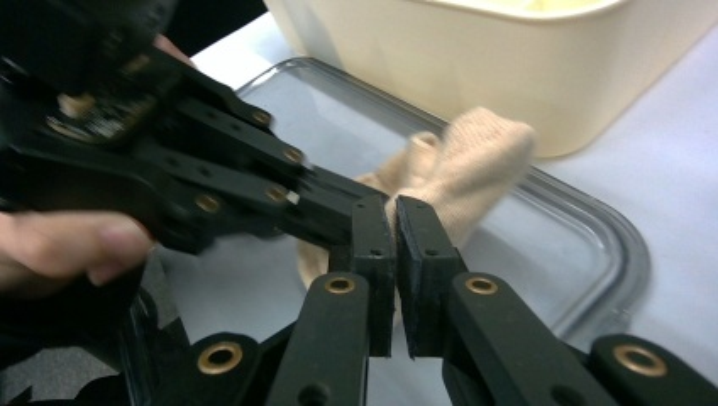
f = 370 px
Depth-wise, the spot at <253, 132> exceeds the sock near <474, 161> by 0.042 m.
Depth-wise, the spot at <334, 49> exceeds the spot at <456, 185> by 0.162 m.
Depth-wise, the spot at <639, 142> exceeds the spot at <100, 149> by 0.064 m.
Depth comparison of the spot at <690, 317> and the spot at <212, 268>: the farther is the spot at <212, 268>.
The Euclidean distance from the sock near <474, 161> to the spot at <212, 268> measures 0.159 m.
